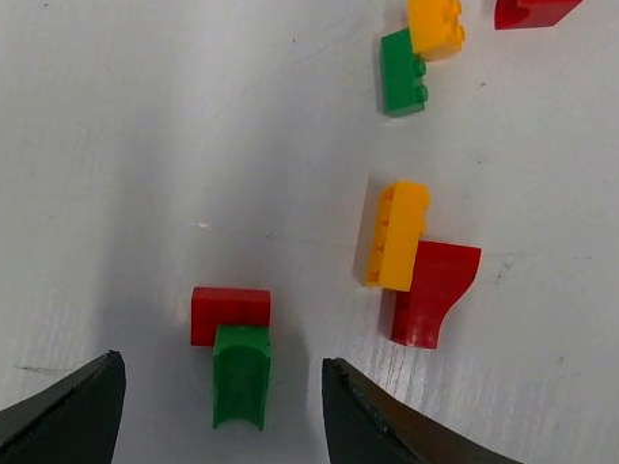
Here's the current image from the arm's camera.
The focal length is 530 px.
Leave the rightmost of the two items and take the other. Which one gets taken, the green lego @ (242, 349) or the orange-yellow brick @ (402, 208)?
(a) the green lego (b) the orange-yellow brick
a
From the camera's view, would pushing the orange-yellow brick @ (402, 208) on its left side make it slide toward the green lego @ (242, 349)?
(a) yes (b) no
b
